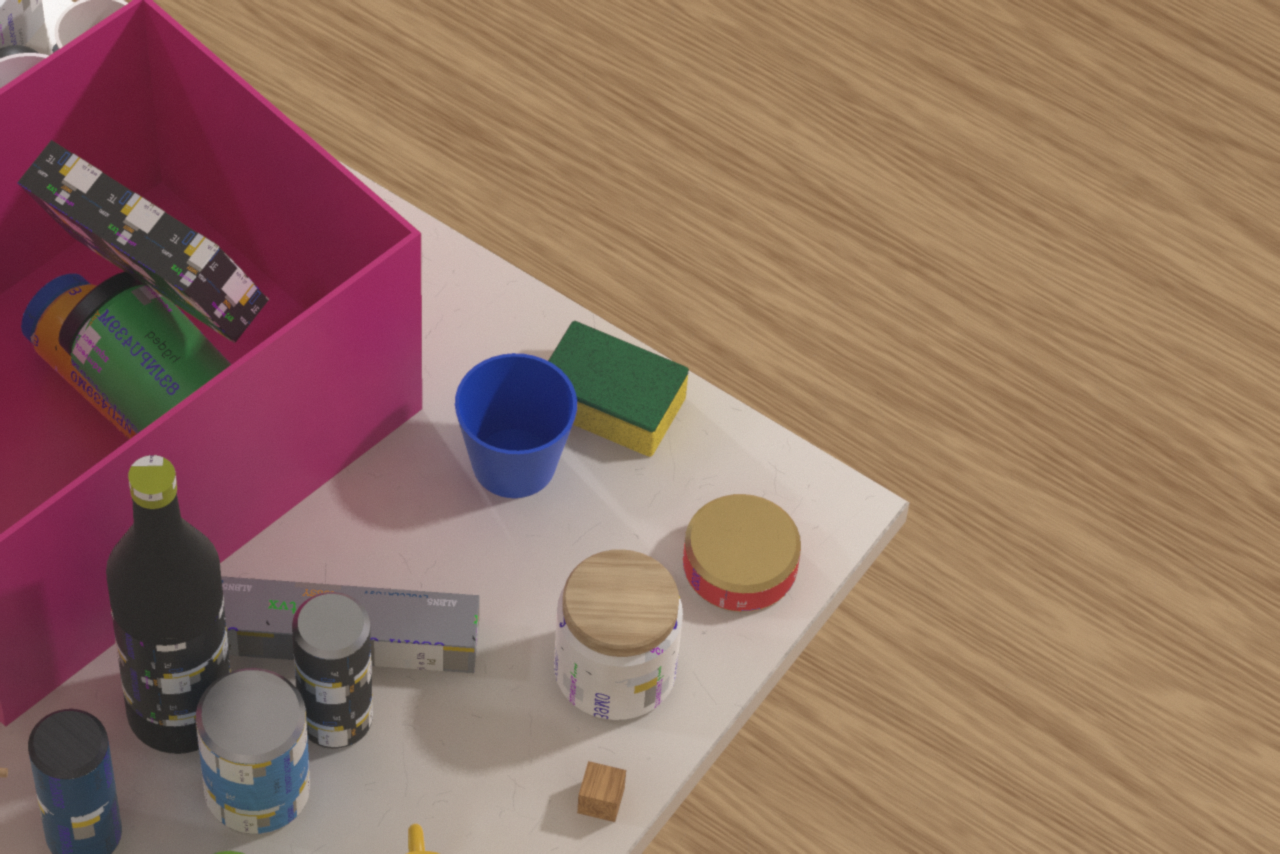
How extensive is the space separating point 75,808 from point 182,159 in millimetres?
578

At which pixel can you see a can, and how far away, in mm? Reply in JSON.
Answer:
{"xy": [334, 668], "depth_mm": 2433}

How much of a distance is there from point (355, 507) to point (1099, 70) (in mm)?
1422

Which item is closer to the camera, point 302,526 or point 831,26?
point 302,526

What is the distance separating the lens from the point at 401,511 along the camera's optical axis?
264.5 centimetres

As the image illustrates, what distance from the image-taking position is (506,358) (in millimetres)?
2632

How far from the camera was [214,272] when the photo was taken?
2459mm

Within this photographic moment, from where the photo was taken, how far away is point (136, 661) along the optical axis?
95.57 inches

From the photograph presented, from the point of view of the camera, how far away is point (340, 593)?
96.46 inches

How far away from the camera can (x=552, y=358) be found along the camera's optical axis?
2.681 meters

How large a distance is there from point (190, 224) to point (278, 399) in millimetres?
312

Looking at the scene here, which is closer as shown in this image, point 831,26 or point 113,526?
point 113,526

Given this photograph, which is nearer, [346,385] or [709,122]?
[346,385]

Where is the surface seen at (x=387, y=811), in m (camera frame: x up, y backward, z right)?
(-0.269, -2.506, -0.177)

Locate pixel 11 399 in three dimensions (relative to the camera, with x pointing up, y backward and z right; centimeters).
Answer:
(2.1, -268.1, -47.1)

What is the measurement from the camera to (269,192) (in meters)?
2.659

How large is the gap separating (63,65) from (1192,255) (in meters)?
1.457

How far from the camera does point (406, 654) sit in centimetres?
255.3

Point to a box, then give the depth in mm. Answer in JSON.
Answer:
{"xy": [143, 241], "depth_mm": 2474}
